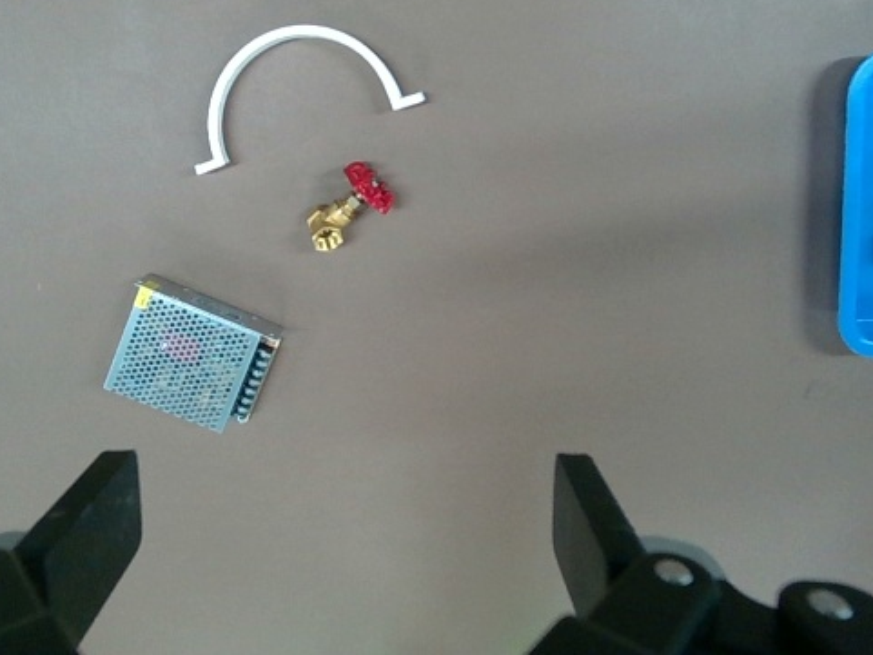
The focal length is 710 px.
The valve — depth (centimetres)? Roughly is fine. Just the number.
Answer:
59
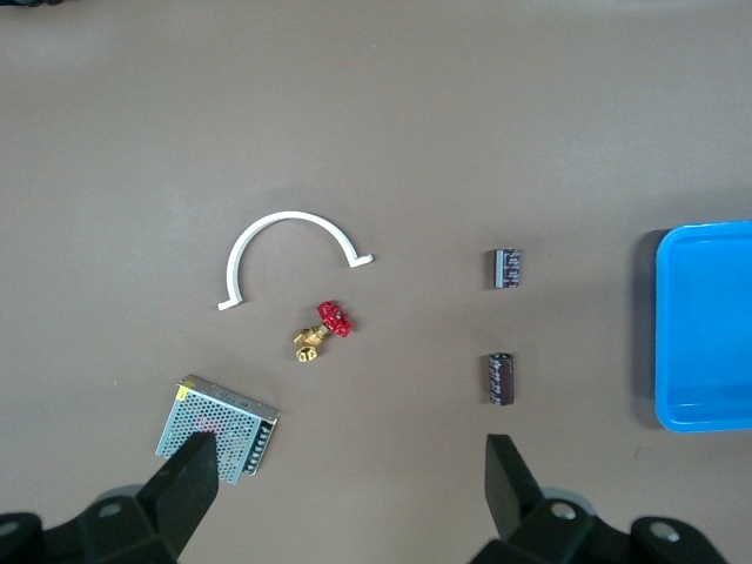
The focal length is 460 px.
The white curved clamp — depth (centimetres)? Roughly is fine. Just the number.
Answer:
56
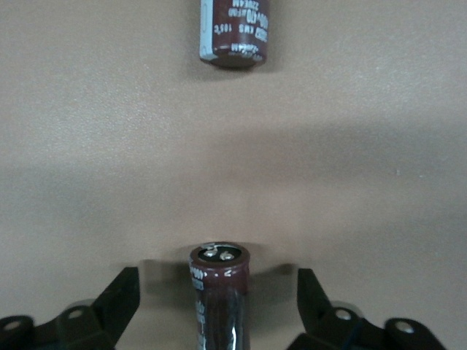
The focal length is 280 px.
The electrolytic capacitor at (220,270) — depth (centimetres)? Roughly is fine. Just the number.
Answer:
12
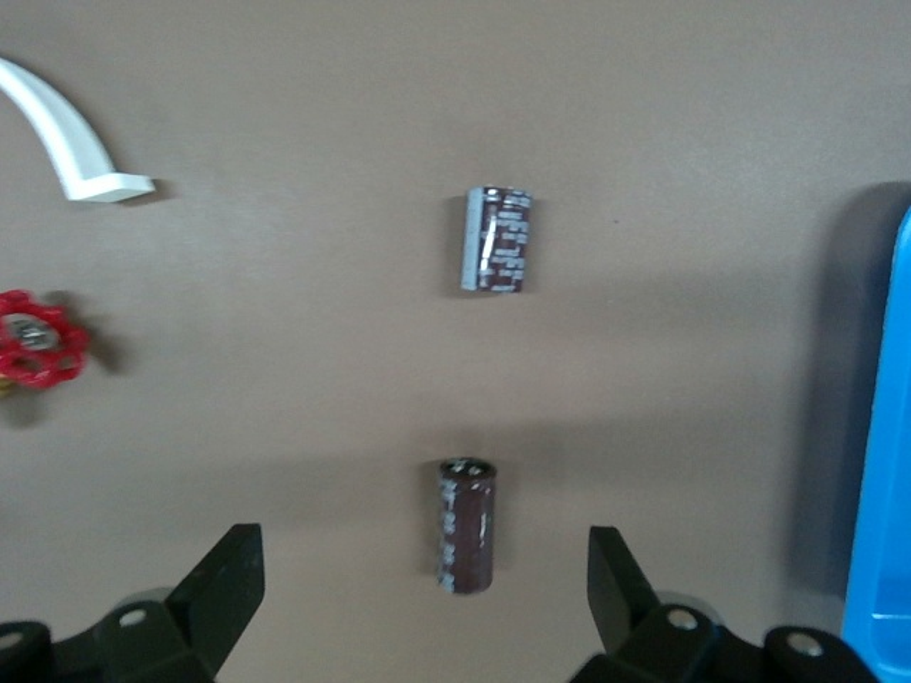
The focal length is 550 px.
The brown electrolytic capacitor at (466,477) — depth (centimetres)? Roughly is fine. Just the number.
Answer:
27
